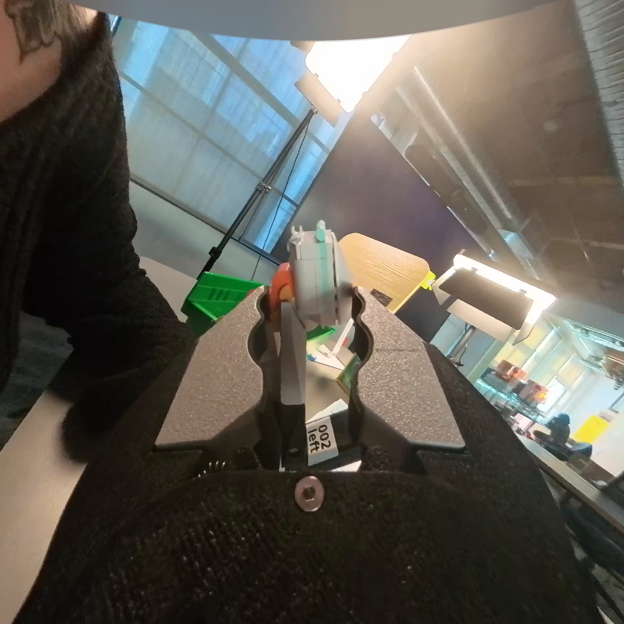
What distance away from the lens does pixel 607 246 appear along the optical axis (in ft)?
10.795

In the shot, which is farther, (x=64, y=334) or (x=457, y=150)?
(x=457, y=150)

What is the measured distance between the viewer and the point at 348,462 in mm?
233

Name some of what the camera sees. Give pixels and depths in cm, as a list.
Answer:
- worktop (30, 473): 17.0 cm
- lego model (314, 280): 14.2 cm

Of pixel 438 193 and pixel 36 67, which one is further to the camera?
pixel 438 193

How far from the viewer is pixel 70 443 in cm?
19.8

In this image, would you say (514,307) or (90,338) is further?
(514,307)

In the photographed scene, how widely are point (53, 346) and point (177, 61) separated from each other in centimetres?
248.5

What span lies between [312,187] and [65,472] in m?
1.621

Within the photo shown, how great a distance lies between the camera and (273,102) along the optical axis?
8.355ft

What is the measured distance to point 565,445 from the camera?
435.5cm

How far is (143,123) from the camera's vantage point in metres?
2.275

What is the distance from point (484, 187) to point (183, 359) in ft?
12.432

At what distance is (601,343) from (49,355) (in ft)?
24.000

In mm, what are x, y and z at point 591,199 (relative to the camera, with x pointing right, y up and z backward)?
(3004, 1214, -2815)

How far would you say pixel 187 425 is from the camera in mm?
67

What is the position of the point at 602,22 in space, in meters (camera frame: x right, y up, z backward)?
(1.418, 1.413, -1.278)

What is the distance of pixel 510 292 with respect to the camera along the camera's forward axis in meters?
0.553
